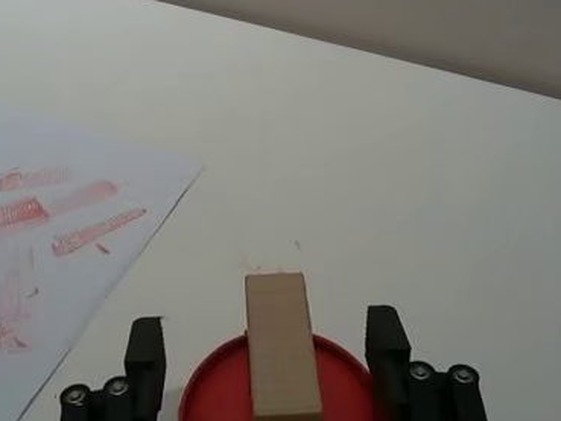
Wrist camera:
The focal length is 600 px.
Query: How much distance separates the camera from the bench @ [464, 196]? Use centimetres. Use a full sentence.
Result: The bench @ [464, 196] has a depth from the camera of 27.5 cm.
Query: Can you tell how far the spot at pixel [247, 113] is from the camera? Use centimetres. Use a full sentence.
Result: The spot at pixel [247, 113] is at a depth of 30.8 cm.
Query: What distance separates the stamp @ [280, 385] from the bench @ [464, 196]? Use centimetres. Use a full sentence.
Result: From the stamp @ [280, 385] to the bench @ [464, 196] it is 16.1 cm.
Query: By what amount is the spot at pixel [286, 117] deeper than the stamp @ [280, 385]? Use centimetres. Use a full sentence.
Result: Depth-wise, the spot at pixel [286, 117] exceeds the stamp @ [280, 385] by 16.0 cm.
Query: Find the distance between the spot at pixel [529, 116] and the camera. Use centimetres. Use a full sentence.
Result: The distance between the lens and the spot at pixel [529, 116] is 31.7 cm.
